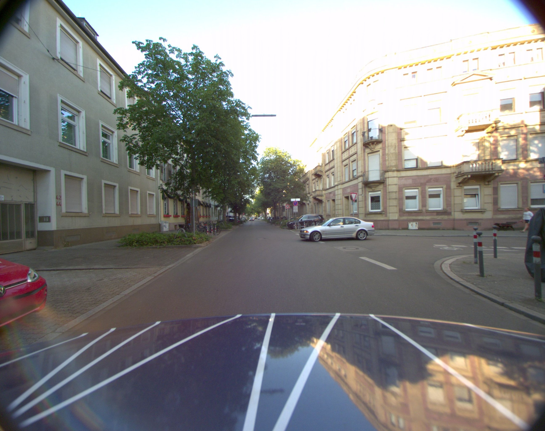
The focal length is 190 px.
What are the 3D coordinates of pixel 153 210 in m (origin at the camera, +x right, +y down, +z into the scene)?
(-11.41, -0.64, 18.14)

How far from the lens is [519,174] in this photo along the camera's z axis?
14.1m

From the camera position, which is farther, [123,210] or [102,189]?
[123,210]

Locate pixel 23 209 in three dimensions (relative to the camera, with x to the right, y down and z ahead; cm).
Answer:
(-1094, -37, 837)

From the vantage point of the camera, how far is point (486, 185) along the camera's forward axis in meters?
14.5

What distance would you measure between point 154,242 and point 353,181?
18.4m

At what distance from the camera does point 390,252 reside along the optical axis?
27.0 feet

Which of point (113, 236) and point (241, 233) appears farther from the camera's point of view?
point (241, 233)

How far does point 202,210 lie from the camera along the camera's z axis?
113 ft

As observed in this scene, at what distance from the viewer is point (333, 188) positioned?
2507 centimetres

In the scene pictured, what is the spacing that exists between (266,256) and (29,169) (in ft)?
35.2

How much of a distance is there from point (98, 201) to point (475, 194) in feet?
87.1

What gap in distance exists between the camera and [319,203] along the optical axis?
3024 centimetres

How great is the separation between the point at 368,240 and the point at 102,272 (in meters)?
11.9

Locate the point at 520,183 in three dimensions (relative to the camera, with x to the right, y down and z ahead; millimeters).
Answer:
(18158, -2478, 14095)

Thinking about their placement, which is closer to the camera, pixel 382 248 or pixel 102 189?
pixel 382 248

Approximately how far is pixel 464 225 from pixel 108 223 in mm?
25672

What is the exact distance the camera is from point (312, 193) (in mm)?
29907

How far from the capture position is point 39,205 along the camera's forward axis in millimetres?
8874

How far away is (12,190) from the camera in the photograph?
8.01 m

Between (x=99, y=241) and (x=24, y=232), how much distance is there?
3.30 meters

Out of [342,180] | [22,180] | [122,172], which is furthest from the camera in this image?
[342,180]

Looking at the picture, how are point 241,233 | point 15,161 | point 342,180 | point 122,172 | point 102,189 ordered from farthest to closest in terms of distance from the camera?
point 342,180 → point 241,233 → point 122,172 → point 102,189 → point 15,161
